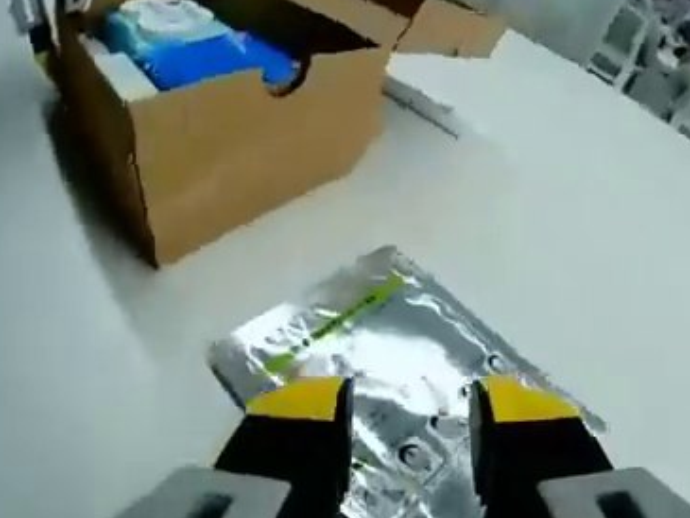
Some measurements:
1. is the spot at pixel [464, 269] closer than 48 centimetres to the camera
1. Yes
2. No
1
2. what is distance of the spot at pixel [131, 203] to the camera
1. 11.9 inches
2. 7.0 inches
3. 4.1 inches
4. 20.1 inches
2
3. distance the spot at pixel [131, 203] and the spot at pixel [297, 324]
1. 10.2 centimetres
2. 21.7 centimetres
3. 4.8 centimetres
1
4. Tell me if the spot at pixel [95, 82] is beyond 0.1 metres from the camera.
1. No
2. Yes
2
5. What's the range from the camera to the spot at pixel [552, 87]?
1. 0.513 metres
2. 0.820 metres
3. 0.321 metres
1
